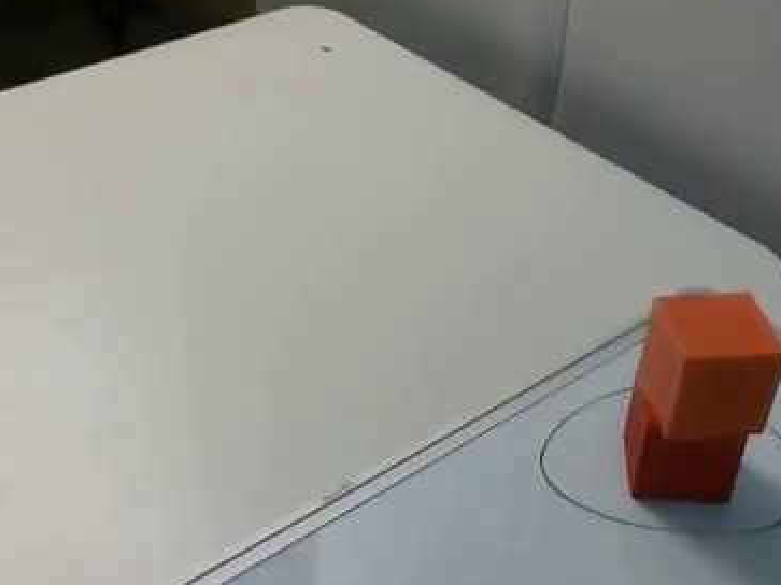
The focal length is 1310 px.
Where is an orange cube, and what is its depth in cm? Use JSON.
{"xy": [713, 362], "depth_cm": 59.7}
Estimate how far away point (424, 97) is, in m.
1.009
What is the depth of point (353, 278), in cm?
81.9
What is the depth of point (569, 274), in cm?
83.8
